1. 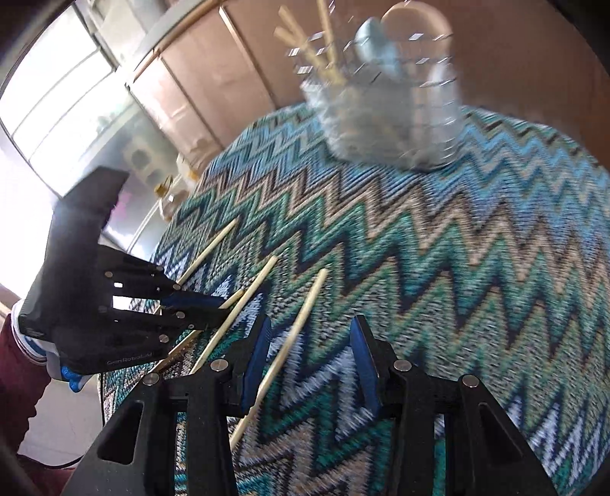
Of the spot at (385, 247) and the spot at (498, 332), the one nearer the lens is the spot at (498, 332).
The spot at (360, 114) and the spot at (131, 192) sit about 218.8 centimetres from each other.
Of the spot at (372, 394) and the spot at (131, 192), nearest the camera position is the spot at (372, 394).
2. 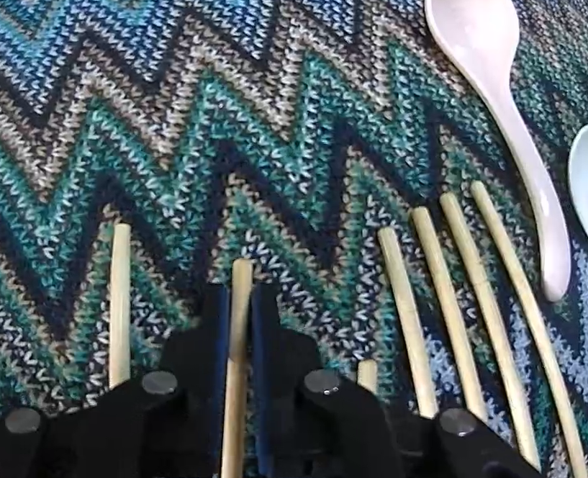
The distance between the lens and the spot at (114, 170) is 13.1 centimetres.
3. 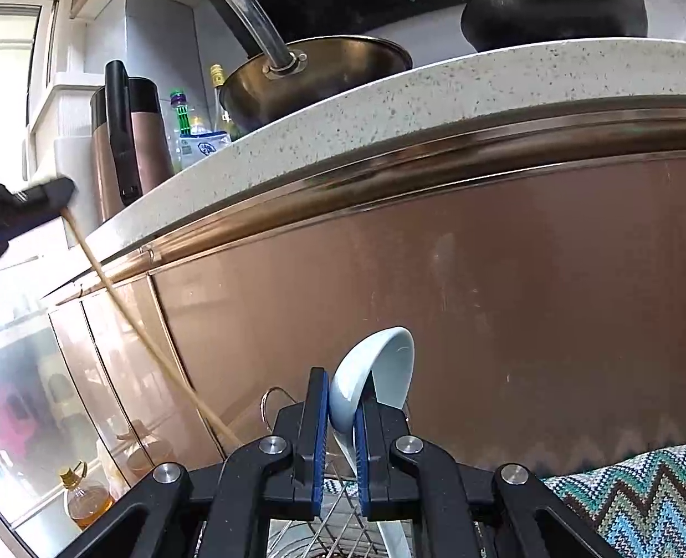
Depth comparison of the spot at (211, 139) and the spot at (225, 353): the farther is the spot at (211, 139).
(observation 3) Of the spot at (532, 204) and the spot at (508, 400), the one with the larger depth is the spot at (508, 400).
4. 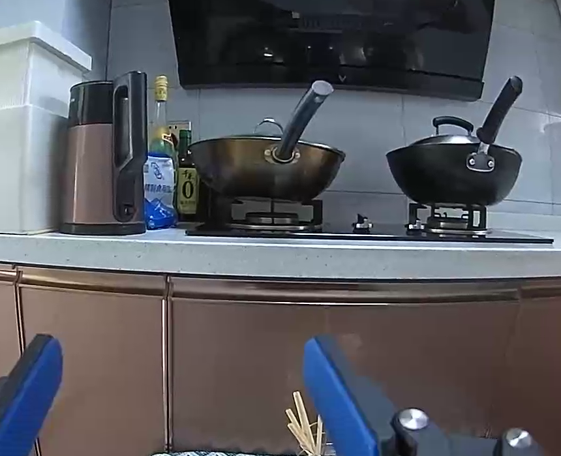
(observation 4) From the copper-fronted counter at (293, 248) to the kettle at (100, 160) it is 32.6 centimetres.
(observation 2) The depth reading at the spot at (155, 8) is 15.4 centimetres.
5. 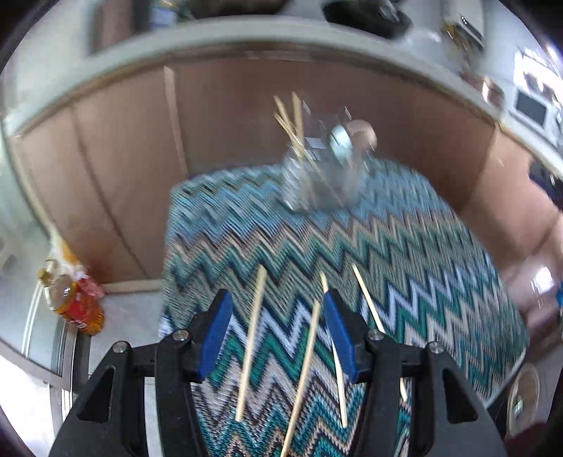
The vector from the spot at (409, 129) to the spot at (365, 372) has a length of 60.7 centimetres.
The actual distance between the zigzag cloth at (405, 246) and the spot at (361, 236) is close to 8.0 centimetres.
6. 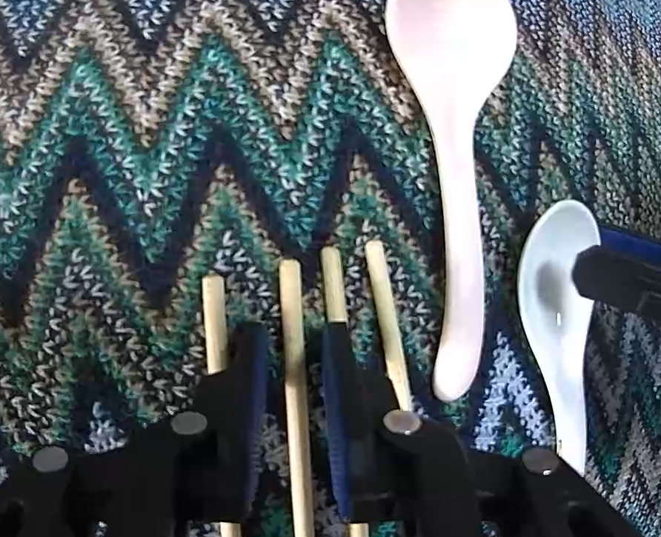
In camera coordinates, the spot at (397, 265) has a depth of 13.9 centimetres.
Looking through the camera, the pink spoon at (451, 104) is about 14.2 centimetres away.
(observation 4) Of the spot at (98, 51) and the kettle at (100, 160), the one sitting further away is the spot at (98, 51).
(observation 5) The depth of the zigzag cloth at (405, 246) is 31.4 centimetres.
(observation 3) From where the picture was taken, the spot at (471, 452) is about 25.3 centimetres away.
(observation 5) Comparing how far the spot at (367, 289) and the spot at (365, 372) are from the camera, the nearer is the spot at (365, 372).
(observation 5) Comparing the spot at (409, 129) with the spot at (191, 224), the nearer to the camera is the spot at (191, 224).
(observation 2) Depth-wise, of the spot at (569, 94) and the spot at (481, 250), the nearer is the spot at (481, 250).
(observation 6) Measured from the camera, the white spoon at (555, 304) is 15.0 centimetres away.
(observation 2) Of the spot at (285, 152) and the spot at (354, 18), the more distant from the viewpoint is the spot at (354, 18).
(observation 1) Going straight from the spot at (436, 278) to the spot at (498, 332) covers 6.0 centimetres.
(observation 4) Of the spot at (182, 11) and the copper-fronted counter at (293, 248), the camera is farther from the spot at (182, 11).
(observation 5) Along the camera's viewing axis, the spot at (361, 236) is 32.6 centimetres out.
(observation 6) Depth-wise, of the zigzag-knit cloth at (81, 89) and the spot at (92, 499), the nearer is the spot at (92, 499).
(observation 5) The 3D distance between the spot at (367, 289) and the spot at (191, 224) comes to 27.5 centimetres.
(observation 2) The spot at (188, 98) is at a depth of 14.5 centimetres.
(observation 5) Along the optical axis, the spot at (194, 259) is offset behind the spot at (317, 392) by 10.8 centimetres.
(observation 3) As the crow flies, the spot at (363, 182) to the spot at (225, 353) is 21.8 centimetres.
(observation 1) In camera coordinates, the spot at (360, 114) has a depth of 16.7 centimetres.
